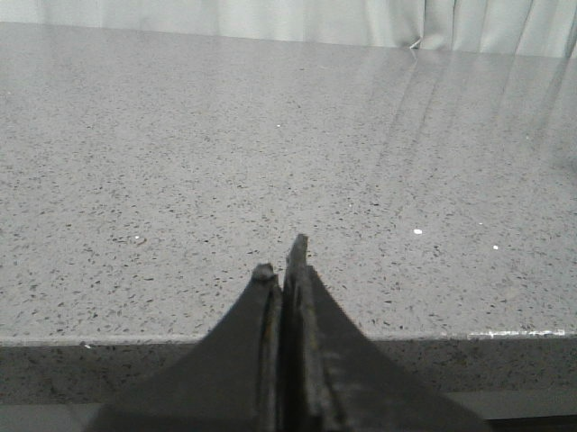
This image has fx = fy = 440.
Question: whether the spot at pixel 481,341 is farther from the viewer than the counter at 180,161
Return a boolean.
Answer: False

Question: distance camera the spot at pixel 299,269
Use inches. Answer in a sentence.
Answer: From the viewpoint of this photo, the spot at pixel 299,269 is 4.4 in away.

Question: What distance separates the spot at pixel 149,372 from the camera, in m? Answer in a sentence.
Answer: Measured from the camera, the spot at pixel 149,372 is 0.182 m away.

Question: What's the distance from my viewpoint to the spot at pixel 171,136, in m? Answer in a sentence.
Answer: Seen from the camera, the spot at pixel 171,136 lies at a depth of 0.360 m.

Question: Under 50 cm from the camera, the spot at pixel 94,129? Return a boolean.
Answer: True

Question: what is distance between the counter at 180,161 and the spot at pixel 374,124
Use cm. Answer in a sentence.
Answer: Taking depth into account, the counter at 180,161 and the spot at pixel 374,124 are 19.2 cm apart.

